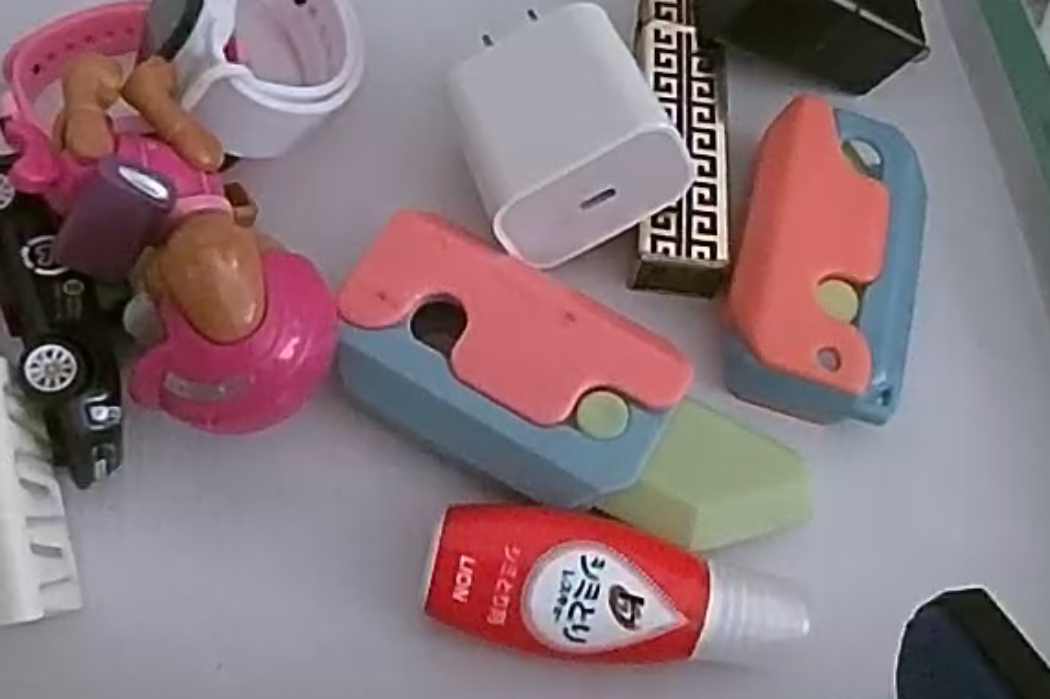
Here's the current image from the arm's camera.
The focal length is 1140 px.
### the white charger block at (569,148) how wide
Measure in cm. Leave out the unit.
4.0

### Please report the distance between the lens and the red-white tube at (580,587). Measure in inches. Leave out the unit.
7.8

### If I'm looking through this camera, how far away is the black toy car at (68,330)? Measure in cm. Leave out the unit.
21.3

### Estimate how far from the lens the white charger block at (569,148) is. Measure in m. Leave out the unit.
0.224

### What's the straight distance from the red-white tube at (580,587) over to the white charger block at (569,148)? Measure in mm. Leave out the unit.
86

